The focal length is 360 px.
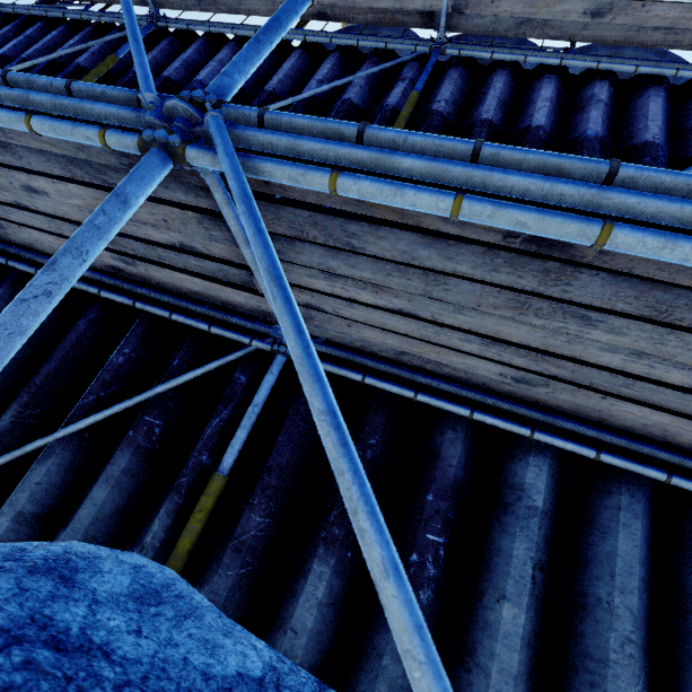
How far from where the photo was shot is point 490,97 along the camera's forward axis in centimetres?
380

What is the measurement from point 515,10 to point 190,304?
14.2 ft

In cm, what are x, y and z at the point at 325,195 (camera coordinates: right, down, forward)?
(-7, -54, 131)

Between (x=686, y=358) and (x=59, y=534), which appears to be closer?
(x=686, y=358)

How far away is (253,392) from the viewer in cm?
259

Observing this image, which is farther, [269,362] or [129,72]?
[129,72]

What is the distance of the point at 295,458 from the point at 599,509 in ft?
5.98

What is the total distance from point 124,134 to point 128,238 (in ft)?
4.02

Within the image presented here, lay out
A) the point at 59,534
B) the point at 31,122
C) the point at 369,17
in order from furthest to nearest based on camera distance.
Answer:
the point at 369,17
the point at 59,534
the point at 31,122

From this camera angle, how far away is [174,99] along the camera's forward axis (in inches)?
46.1

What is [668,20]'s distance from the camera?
11.0 feet

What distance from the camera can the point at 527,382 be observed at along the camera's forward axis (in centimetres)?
189

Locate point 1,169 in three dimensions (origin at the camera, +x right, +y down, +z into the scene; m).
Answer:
(-1.98, -1.01, 2.11)

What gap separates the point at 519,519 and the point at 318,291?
66.8 inches

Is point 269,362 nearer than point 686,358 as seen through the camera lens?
No

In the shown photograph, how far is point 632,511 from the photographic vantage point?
77.6 inches

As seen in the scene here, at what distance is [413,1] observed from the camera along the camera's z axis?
3928mm

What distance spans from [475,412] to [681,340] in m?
1.07

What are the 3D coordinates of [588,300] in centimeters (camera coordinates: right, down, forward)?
(86, -16, 128)

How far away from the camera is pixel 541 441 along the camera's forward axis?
219 cm

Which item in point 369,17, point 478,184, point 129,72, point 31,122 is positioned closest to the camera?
point 478,184

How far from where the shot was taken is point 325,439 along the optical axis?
25.4 inches

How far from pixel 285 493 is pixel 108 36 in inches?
262
